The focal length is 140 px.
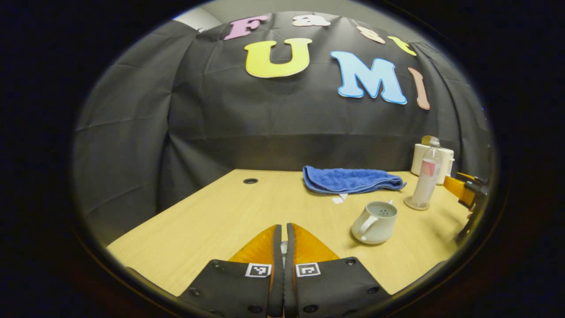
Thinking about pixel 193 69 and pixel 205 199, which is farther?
pixel 193 69

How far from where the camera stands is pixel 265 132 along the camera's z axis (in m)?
0.597

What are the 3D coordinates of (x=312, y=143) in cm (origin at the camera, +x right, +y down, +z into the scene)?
(12.6, -9.3, 58.8)

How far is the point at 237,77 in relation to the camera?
53.0cm

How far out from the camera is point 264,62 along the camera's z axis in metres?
0.502

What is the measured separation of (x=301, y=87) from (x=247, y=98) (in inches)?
9.49

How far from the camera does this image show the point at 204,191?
41.6 centimetres

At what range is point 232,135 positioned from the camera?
61.6cm

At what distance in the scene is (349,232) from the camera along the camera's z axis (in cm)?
22.1

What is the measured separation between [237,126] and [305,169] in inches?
14.52

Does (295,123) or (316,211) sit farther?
(295,123)

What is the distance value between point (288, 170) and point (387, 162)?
49.9 cm

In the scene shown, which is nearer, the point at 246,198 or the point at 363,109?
the point at 246,198

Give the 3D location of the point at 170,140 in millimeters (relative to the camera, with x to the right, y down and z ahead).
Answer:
(-650, -147, 622)

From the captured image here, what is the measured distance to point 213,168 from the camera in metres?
0.695

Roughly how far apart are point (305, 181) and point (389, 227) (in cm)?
33.3

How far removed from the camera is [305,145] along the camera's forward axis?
23.54 inches

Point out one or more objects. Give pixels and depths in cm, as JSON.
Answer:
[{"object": "teapot", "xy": [374, 216], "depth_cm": 17.0}, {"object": "wooden table", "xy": [229, 212], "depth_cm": 30.5}]
